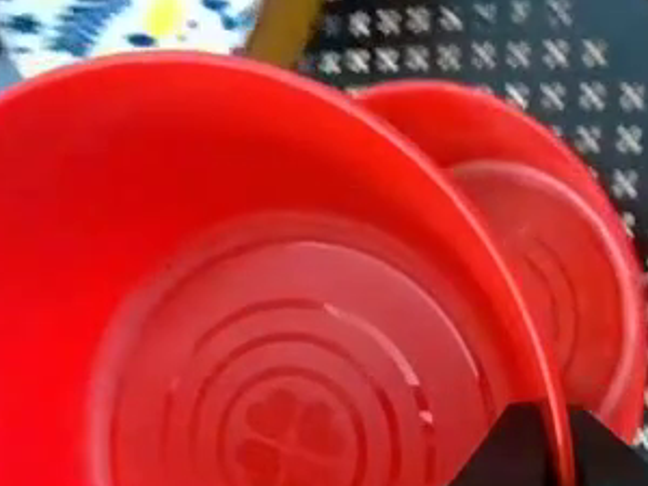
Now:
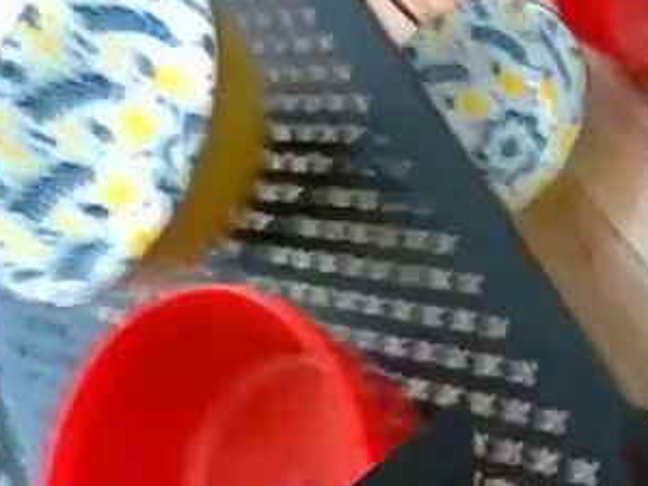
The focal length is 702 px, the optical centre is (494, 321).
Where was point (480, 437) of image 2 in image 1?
[626, 220]
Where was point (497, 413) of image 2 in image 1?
[643, 191]
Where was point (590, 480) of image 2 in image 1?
out of view
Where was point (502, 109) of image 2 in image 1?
out of view
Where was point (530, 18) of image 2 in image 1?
out of view
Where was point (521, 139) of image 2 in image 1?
out of view
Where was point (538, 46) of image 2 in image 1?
out of view
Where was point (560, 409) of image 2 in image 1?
out of view
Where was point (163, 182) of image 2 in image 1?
out of view
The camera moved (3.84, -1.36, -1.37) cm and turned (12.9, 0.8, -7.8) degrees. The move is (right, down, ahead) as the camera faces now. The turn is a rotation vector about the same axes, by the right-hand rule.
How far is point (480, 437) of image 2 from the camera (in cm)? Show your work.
Same point in image 1: (626, 220)
Lens distortion: small
Corrected for the turn = (626, 220) rotated by (-12.9, -0.8, 7.8) degrees = (617, 397)
Parallax in x = 617 − 480 = 137 px
Pixels from centre = 617 − 494 = 123 px
Depth = (focal length × move right − pixels from centre × move ahead) / parallax = (702 × 3.84 − 123 × (-1.37)) / 137 = (2695.68 − (-168.51)) / 137 = 2864.19 / 137 = 20.9 cm
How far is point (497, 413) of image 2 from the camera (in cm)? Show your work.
Same point in image 1: (643, 191)
Lens distortion: small
Corrected for the turn = (643, 191) rotated by (-12.9, -0.8, 7.8) degrees = (636, 371)
Parallax in x = 636 − 497 = 139 px
Pixels from centre = 636 − 494 = 142 px
Depth = (focal length × move right − pixels from centre × move ahead) / parallax = (702 × 3.84 − 142 × (-1.37)) / 139 = (2695.68 − (-194.54)) / 139 = 2890.22 / 139 = 20.8 cm
